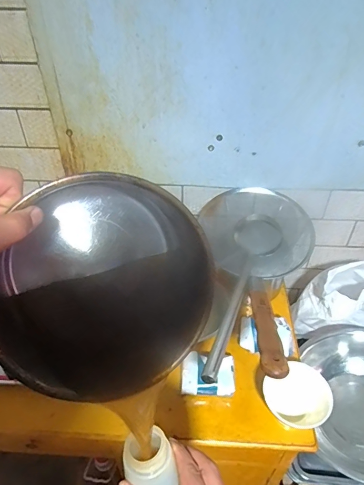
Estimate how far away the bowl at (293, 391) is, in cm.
76.0
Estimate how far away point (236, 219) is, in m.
0.923
